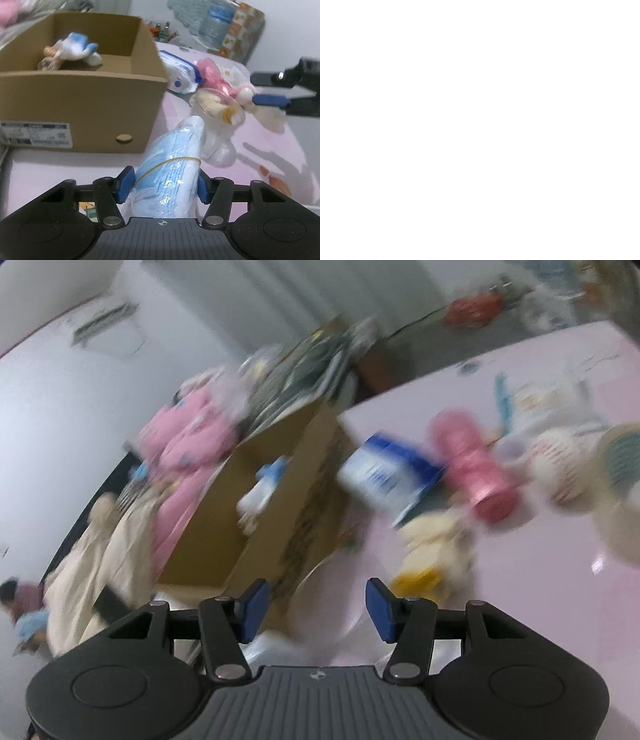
The point at 217,11 — depth, in centimetres? Round it. Reply in plain English. I'd say 97 cm.
So is the point at 70,41 further from the camera than 60 cm, would you say? Answer yes or no. no
What distance is the point at 212,125 from the camera at, in centimetres? Round it. Reply in plain English. The point at 212,125 sits about 21 cm away.
Depth-wise, which is further back, the point at 91,84 or the pink tabletop located at 70,169? Reply in plain English. It's the pink tabletop located at 70,169.
